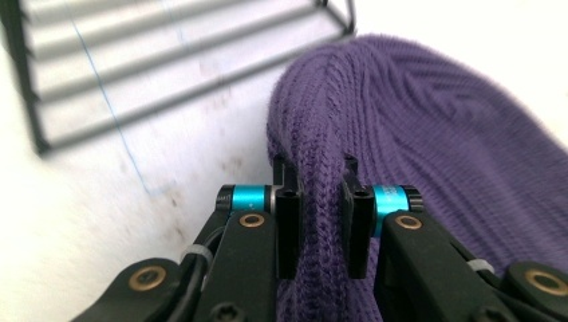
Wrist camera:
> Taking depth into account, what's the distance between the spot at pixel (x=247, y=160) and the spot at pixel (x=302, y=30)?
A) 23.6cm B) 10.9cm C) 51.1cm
B
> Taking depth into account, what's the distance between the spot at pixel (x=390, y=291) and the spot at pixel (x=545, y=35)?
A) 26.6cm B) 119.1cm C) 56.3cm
A
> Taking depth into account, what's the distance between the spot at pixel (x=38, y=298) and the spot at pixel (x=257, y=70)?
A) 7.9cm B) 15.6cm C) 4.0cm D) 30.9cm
B
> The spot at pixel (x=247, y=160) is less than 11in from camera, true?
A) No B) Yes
B
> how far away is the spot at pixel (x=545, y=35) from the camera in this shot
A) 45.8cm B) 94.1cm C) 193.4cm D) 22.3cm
D
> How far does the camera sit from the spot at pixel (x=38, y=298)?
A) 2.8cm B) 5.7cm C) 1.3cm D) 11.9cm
D
